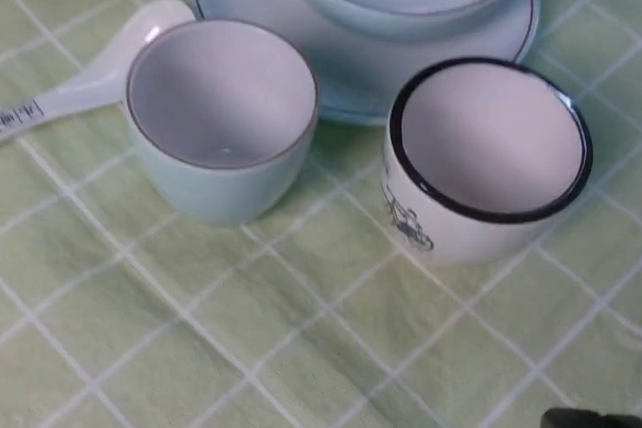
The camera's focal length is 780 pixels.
From this photo, how wide is the cup at pixel (485, 138) in inches? Tell me briefly.
Answer: The estimated width of the cup at pixel (485, 138) is 3 inches.
Could you estimate how far the cup at pixel (485, 138) is from the camera in inches? Tell me briefly.
Answer: The cup at pixel (485, 138) has a depth from the camera of 13 inches.
